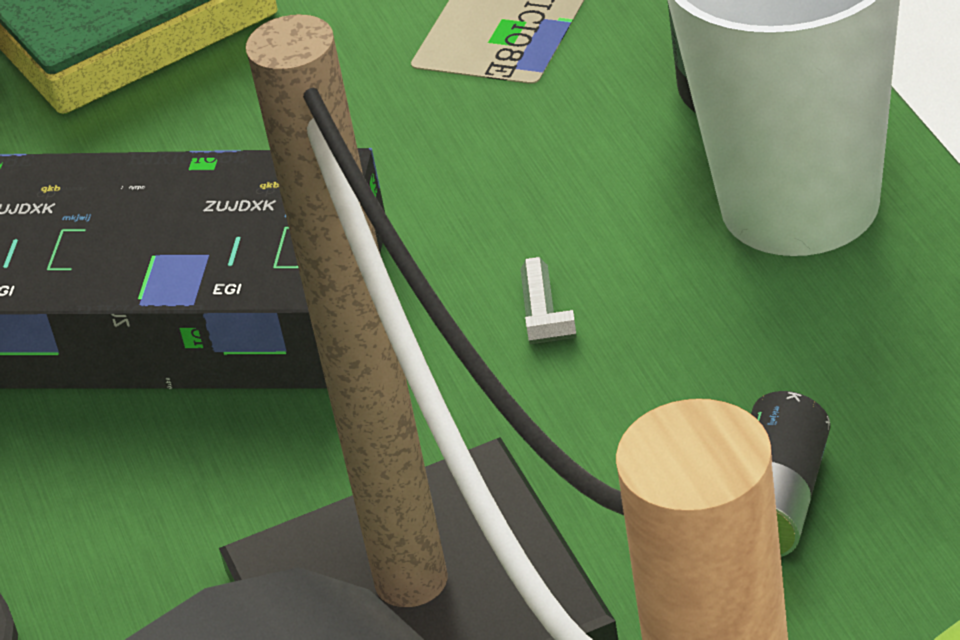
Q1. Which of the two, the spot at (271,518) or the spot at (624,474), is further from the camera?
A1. spot at (271,518)

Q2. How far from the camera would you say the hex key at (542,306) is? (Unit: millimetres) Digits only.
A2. 960

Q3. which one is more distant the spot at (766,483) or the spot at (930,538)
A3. spot at (930,538)

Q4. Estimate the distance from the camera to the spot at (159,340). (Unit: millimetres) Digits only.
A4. 951

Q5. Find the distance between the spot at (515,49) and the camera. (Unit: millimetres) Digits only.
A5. 1083

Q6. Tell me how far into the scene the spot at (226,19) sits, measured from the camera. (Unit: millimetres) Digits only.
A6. 1109

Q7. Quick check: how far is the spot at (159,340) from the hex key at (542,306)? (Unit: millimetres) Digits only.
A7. 133

